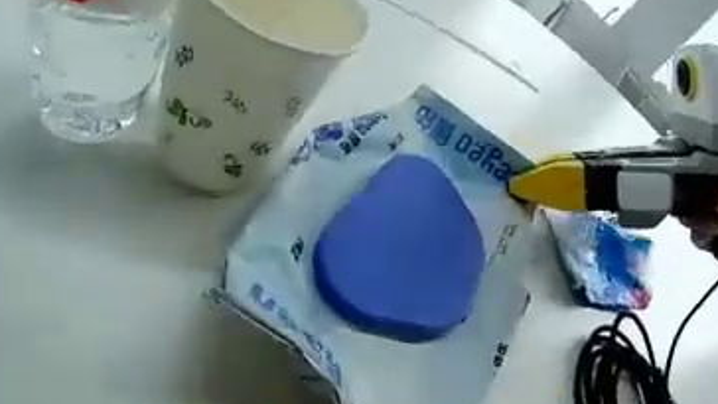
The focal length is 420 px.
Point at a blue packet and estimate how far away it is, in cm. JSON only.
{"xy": [401, 251], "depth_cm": 17.5}
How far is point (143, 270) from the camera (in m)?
0.129
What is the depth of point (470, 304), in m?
0.179
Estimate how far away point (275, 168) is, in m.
0.182
